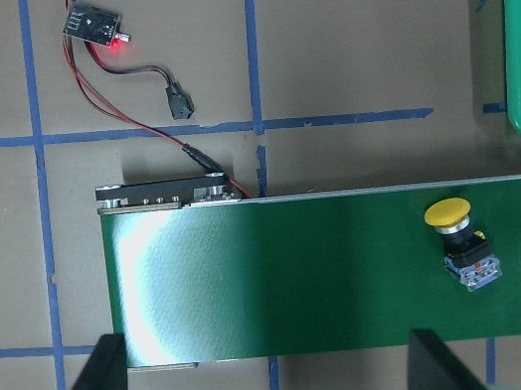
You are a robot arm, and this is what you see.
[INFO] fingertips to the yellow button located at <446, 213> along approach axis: 26.0 cm
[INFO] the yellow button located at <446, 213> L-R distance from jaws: 18.5 cm to the right
